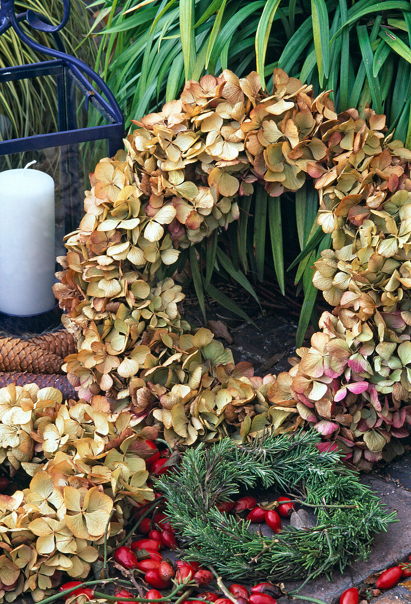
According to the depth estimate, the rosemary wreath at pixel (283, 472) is 68.4 cm from the camera.
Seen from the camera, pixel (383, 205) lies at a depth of 70.1 cm.
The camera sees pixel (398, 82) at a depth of 76.1 cm.
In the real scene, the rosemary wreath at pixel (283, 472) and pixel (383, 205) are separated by 22.2 cm, point to point.
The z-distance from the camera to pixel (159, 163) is 73.0 cm.
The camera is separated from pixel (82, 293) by 74.6 cm.
